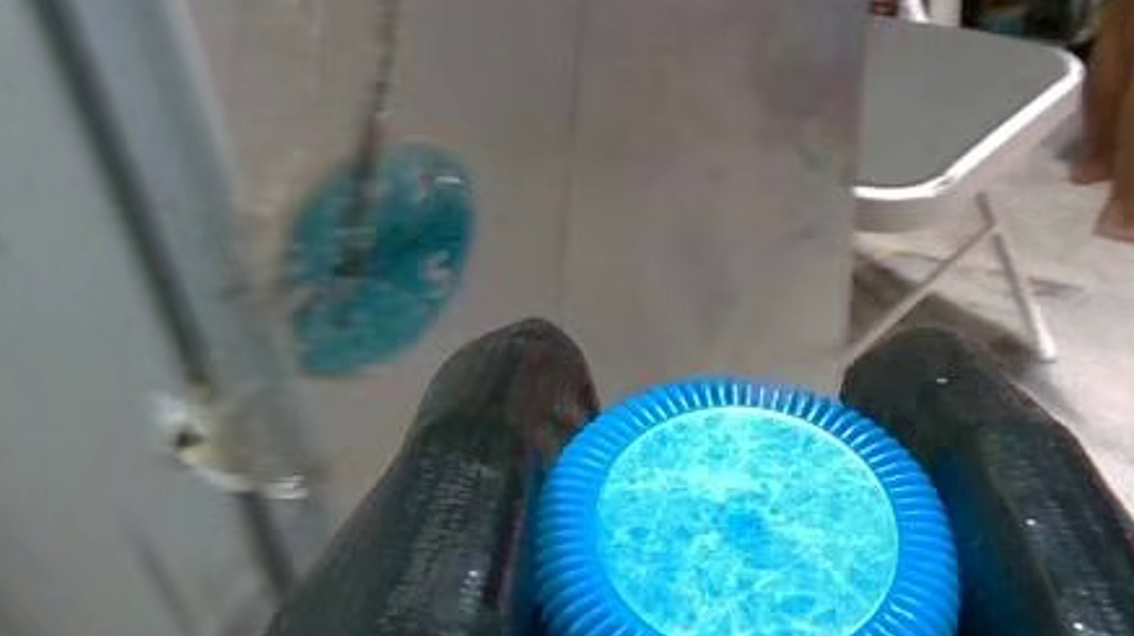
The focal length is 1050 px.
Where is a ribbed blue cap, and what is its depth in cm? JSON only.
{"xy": [748, 582], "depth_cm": 6.5}
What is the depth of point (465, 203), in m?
0.336
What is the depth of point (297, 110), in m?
0.269
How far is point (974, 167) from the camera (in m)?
0.936
